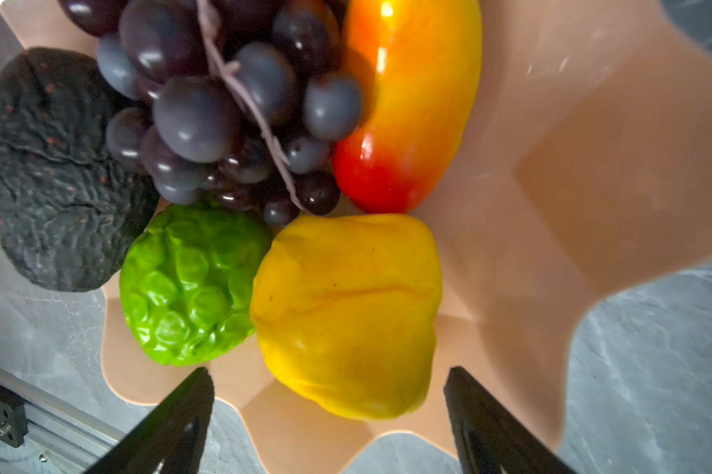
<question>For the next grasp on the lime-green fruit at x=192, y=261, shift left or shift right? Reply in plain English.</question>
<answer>For alignment with the lime-green fruit at x=192, y=261, the direction of travel is left.</answer>
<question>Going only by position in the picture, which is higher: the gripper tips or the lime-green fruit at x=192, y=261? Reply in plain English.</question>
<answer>In the picture, the lime-green fruit at x=192, y=261 appears higher than the gripper tips.</answer>
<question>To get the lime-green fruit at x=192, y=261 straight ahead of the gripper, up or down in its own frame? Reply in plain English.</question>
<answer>For pointing at the lime-green fruit at x=192, y=261, the required vertical shift in the gripper's frame is up.</answer>
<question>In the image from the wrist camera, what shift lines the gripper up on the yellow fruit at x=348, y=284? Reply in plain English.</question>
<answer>The lateral and vertical move bringing the gripper in line with the yellow fruit at x=348, y=284 is 0.4 cm to the right and 3.7 cm up.</answer>
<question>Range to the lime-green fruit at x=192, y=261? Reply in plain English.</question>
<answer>From the viewpoint of this photo, the lime-green fruit at x=192, y=261 is 9.9 cm away.</answer>
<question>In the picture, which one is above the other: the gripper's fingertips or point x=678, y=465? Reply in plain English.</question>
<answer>In the picture, the gripper's fingertips are above point x=678, y=465.</answer>
